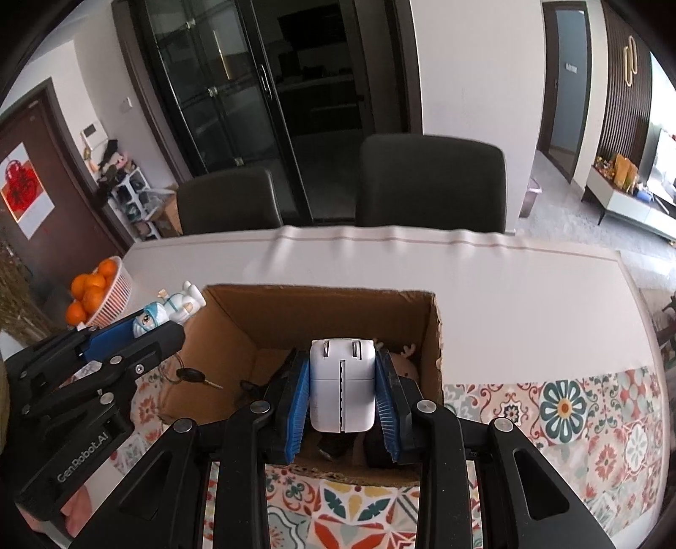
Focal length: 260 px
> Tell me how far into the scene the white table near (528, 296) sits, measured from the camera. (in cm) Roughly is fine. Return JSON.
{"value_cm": 35}
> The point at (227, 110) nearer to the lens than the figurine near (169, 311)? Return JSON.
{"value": false}
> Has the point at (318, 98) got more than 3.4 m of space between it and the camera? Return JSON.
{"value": false}
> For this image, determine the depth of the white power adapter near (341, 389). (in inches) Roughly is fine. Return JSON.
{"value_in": 4}
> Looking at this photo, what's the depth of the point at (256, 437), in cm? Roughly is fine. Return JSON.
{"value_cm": 7}
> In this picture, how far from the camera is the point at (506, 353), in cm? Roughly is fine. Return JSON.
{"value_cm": 30}
